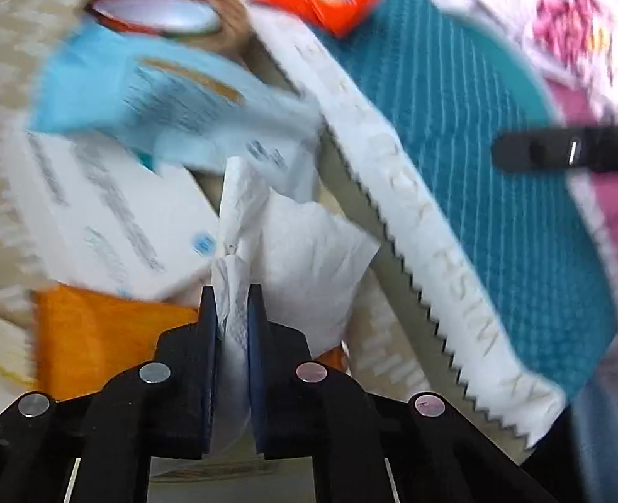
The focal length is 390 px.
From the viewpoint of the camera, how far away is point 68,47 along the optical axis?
0.111 metres

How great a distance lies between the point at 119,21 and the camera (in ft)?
0.519

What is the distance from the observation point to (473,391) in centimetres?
19.2

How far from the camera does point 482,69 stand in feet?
0.993

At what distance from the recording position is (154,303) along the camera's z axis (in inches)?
5.16

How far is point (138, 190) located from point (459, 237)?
18.0cm

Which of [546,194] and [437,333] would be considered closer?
[437,333]

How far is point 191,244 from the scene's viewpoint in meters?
0.148

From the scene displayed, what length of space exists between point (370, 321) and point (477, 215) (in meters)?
0.107

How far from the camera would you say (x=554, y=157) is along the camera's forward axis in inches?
4.98

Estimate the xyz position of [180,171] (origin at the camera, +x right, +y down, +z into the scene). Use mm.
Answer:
(-54, -33, 154)

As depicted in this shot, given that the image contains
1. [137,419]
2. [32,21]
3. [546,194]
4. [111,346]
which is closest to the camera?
[137,419]

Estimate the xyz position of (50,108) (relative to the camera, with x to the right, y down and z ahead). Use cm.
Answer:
(-9.0, -4.9, 10.7)

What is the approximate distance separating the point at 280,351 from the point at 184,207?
86mm

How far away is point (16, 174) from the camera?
0.148 m

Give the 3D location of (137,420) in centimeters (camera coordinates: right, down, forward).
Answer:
(-2.9, 3.2, 6.1)

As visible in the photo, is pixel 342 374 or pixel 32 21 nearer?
pixel 342 374

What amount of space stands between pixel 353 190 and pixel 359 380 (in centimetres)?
9.8

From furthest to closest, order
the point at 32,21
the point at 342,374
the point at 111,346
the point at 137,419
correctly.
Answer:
the point at 32,21 > the point at 111,346 > the point at 342,374 > the point at 137,419

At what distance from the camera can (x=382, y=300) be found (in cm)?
19.3

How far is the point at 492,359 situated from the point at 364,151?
0.470ft

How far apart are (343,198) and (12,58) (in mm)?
222

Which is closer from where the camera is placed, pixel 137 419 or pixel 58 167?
pixel 137 419
